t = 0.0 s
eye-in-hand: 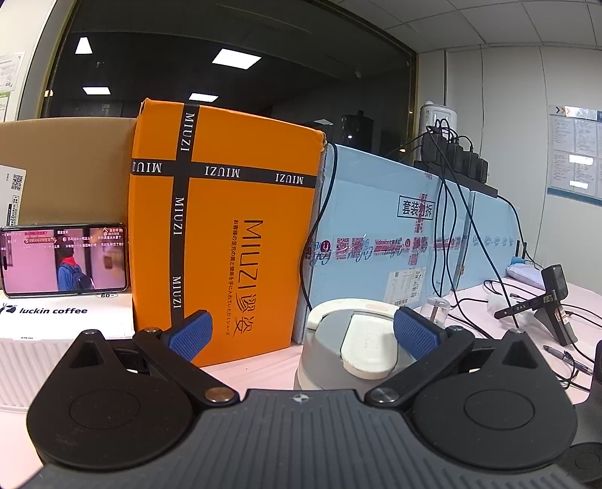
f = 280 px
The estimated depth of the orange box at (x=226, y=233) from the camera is 0.28 m.
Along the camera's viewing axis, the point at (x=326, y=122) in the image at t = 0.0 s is 3.63 m out.
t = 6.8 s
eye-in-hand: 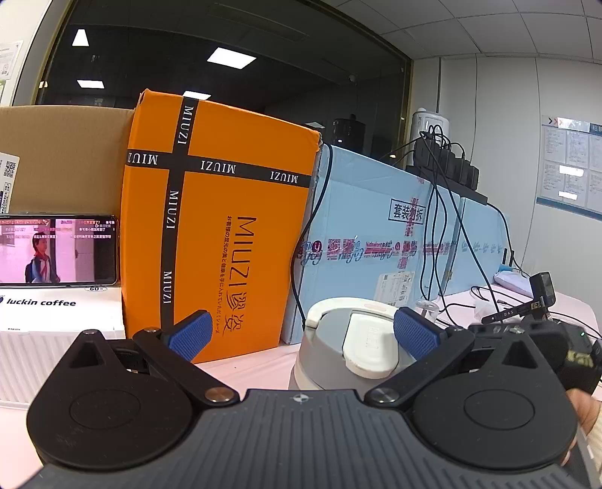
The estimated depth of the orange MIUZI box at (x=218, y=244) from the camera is 0.28 m.
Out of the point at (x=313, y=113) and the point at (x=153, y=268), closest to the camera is the point at (x=153, y=268).
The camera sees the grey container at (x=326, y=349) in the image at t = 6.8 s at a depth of 0.13 m.
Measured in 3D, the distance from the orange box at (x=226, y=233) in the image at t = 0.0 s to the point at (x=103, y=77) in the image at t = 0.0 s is 4.41 m.
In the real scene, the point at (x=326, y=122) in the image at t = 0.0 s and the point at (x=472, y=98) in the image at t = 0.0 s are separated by 2.04 m, point to point.
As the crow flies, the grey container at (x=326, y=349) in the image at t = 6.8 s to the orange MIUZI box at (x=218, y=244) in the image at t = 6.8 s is 0.19 m.
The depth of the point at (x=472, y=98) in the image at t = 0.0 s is 2.08 m.
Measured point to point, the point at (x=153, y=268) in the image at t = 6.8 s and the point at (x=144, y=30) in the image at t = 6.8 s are 3.48 m apart.
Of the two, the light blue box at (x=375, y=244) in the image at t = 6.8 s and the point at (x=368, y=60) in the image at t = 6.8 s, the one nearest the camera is the light blue box at (x=375, y=244) in the image at t = 6.8 s.
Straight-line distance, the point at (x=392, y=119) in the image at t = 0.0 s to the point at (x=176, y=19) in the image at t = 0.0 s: 2.69 m.
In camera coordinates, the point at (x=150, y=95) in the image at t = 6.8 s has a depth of 0.19 m.
